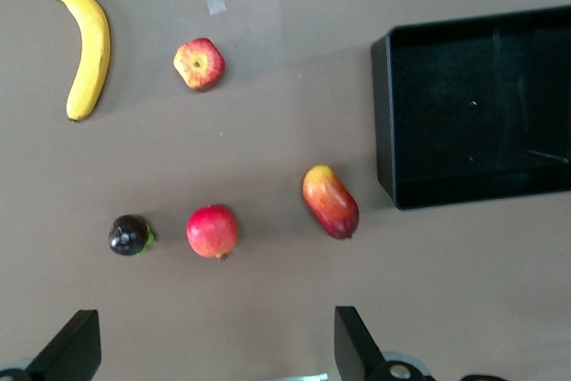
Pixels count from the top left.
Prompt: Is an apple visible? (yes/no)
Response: Yes

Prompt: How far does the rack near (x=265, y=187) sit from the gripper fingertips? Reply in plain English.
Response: I can't spot any rack.

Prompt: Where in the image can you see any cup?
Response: No cup in view, so I can't say.

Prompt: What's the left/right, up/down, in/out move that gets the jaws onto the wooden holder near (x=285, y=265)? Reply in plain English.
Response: The camera can't see the wooden holder from here.

